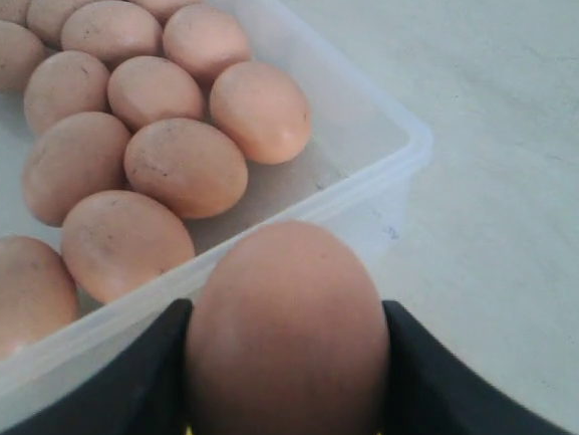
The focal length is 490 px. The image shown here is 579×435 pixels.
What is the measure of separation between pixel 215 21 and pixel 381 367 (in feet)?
0.714

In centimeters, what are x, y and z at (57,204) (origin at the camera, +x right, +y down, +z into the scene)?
(-9.7, -0.6, 20.9)

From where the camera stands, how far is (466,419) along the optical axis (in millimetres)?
72

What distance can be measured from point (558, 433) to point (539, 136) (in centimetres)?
19.3

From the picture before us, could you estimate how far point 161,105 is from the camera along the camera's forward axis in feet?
0.741

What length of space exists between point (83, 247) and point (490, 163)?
17.6 cm

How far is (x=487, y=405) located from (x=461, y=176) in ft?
0.538

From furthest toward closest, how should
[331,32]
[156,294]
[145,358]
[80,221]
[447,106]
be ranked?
[331,32] > [447,106] > [80,221] > [156,294] > [145,358]

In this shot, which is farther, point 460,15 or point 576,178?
point 460,15

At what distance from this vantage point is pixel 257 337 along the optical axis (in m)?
0.087

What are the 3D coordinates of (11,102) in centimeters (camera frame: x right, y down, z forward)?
(-18.0, -7.4, 32.1)

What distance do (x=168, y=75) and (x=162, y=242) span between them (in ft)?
0.310

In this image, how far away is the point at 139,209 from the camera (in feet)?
0.626

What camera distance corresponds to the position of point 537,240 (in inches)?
7.91

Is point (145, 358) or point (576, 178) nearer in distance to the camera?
point (145, 358)

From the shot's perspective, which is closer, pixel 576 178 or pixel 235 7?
pixel 576 178

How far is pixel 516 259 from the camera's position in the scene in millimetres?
198

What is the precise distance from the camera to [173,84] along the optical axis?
23.2 centimetres

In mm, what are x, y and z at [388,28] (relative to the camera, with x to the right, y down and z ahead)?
(60, -114, 298)

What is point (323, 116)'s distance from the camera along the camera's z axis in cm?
22.7

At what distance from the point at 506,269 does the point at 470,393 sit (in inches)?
5.11

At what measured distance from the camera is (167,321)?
103 millimetres

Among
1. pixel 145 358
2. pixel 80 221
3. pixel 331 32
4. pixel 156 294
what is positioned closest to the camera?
pixel 145 358
